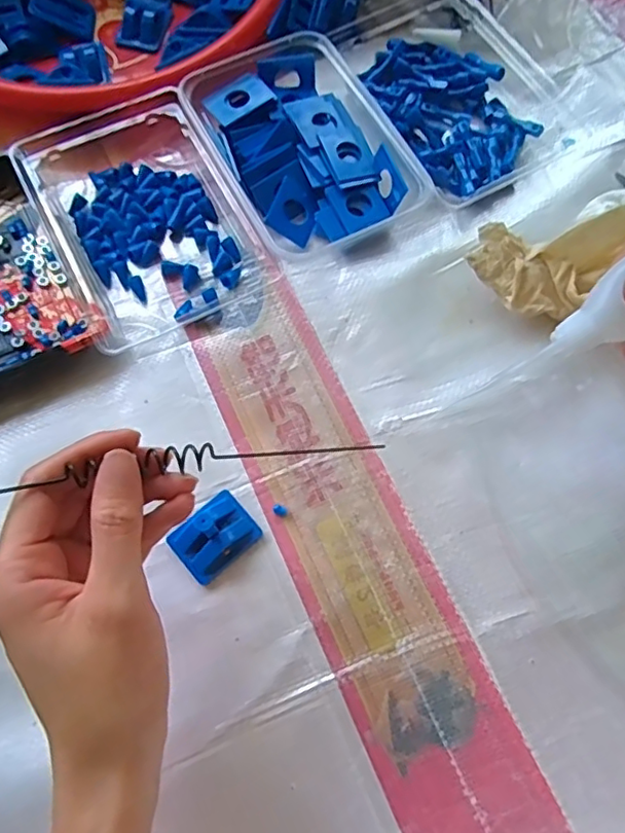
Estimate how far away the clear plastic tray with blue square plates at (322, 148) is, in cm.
40.9
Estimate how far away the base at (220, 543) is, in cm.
33.4
